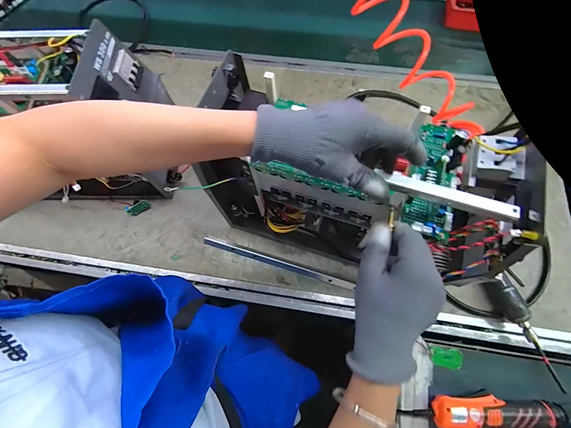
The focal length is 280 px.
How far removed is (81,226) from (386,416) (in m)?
0.711

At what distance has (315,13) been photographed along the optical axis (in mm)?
899

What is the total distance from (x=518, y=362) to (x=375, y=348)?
1.528 feet

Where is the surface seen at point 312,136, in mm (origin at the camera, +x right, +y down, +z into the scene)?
(23, -67, 242)

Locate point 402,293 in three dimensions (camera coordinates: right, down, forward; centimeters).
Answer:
(10.4, 7.0, 24.9)

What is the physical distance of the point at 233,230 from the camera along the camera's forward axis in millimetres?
632

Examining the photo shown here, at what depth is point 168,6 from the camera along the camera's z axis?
37.91 inches

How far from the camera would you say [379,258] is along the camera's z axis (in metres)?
0.273

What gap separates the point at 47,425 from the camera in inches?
6.03

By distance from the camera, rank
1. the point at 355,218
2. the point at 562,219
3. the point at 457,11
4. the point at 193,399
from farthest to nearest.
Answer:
1. the point at 457,11
2. the point at 562,219
3. the point at 355,218
4. the point at 193,399

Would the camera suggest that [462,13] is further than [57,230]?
Yes

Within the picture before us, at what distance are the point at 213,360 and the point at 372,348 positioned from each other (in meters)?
0.153

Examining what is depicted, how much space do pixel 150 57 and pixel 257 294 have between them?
739 mm

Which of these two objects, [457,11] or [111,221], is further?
[457,11]

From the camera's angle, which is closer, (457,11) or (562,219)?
(562,219)

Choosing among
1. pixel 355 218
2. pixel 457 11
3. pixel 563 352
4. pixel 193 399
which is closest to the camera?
pixel 193 399

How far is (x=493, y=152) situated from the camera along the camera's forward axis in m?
0.380

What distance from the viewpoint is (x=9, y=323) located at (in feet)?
0.639

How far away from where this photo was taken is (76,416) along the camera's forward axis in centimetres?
16.8

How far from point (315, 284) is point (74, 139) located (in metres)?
0.475

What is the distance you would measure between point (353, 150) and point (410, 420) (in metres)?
0.498

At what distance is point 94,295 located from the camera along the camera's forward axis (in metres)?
0.228

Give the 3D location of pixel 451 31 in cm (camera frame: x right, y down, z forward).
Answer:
(49.9, -55.1, 84.6)
